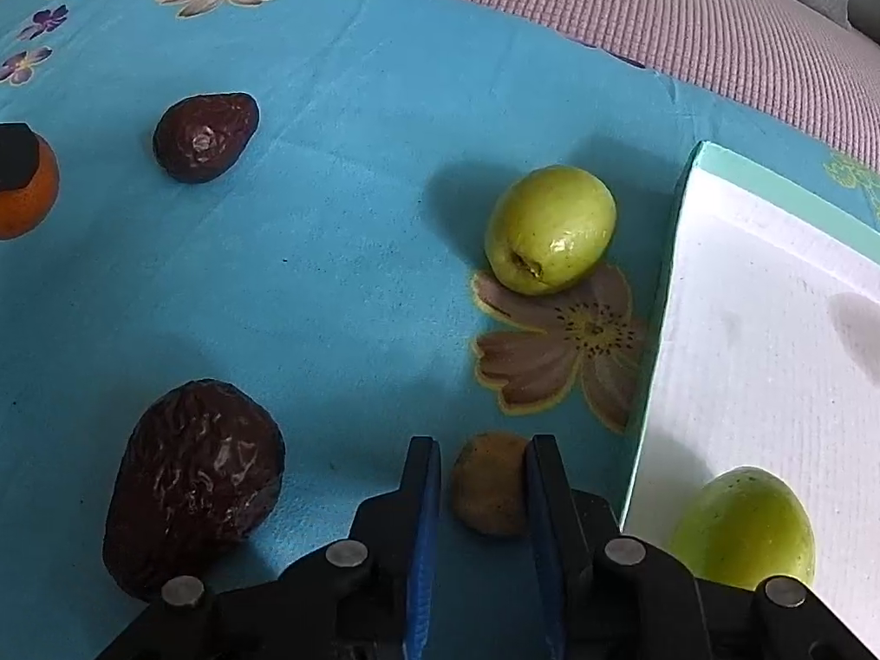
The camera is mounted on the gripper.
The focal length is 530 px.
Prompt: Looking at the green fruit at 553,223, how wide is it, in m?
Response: about 0.05 metres

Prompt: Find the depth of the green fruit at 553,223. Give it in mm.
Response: about 155 millimetres

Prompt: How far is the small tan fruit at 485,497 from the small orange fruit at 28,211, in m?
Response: about 0.15 metres

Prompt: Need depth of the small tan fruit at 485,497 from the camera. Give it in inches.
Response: about 5 inches

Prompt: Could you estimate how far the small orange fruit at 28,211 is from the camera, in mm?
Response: about 114 millimetres

